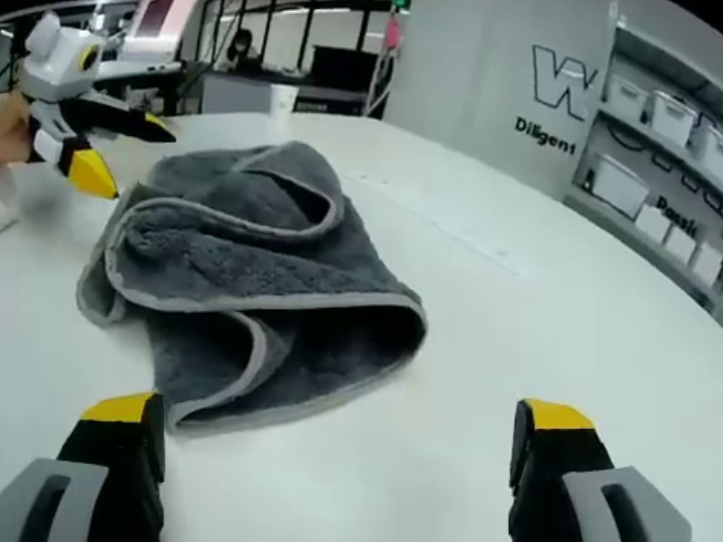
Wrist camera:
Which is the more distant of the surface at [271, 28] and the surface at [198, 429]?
surface at [271, 28]
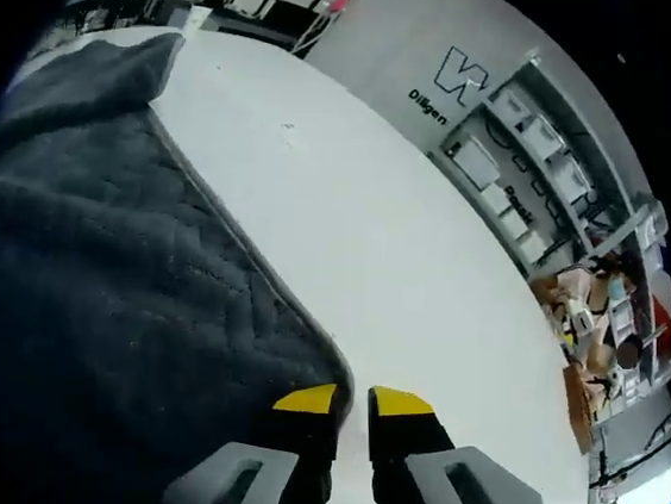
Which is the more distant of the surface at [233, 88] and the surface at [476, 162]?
surface at [476, 162]
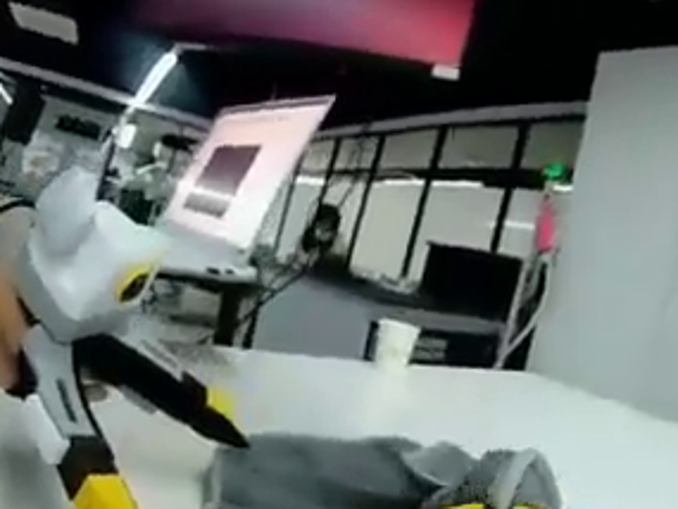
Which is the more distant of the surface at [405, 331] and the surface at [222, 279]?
surface at [405, 331]
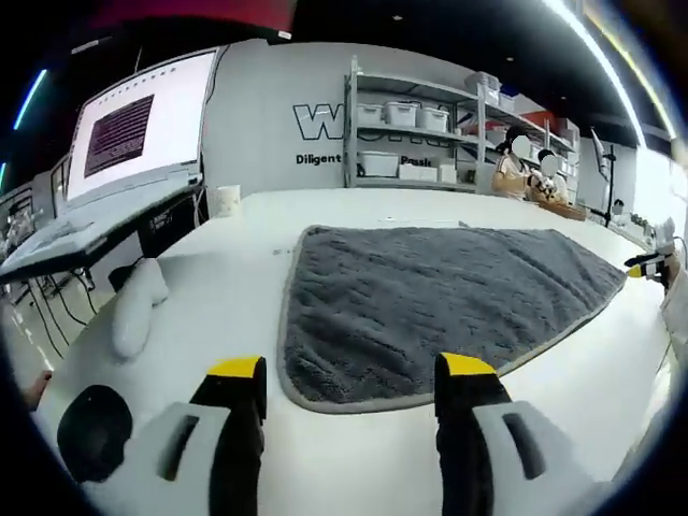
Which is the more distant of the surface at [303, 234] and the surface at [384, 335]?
surface at [303, 234]
